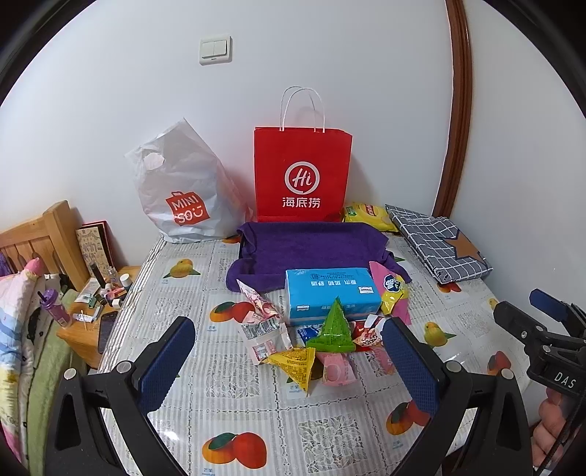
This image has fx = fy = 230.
far object the point at <363, 108> vs the point at <284, 309> ... point at <363, 108>
the point at <279, 168> z-depth (centimeters) ... 50.0
estimated depth of the point at <353, 172> (centimeters) ... 64.4
the point at <285, 346> distance from viewpoint (centimeters) ... 31.4
depth at the point at <340, 296> (centimeters) ... 34.6
camera-to-point at <264, 110> distance (centimeters) ... 51.4
true distance the point at <285, 346> to the point at <363, 108> (centimeters) ... 63.9
the point at <279, 168> to the point at <340, 296> straight line (centimeters) ... 32.4
